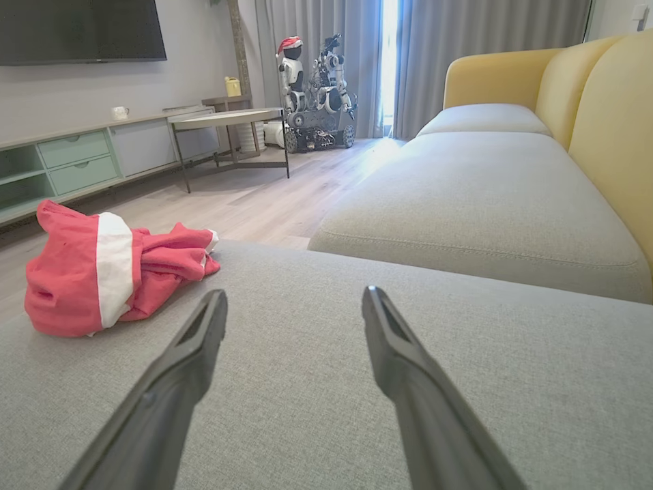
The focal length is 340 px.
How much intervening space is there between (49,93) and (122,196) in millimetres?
754

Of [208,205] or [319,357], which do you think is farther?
[208,205]

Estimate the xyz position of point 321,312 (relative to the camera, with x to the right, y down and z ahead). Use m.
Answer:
(-0.006, 0.071, 0.351)

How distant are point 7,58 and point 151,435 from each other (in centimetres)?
265.7

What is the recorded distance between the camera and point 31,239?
170.1 centimetres

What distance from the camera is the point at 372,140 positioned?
375.4 centimetres

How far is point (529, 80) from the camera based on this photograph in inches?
95.98

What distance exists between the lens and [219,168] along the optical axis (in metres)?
2.782

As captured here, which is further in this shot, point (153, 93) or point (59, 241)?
point (153, 93)

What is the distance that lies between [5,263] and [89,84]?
55.75 inches

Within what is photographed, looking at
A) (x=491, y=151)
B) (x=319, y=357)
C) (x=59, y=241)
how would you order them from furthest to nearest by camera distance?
(x=491, y=151) → (x=59, y=241) → (x=319, y=357)

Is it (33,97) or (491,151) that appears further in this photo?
(33,97)

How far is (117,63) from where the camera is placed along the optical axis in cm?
238.6

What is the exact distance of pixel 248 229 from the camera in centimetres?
164.2

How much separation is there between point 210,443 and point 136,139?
2.552 m

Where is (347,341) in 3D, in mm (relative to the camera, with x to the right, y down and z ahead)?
(19, 89, 306)

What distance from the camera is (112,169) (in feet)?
6.926

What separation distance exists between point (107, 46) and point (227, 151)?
1.228 metres

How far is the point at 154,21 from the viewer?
101.70 inches

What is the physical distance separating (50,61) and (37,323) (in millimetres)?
2432

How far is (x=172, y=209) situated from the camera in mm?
2012

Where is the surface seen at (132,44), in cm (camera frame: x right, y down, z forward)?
(-142.8, -148.6, 241.8)

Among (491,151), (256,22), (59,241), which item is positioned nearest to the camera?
(59,241)
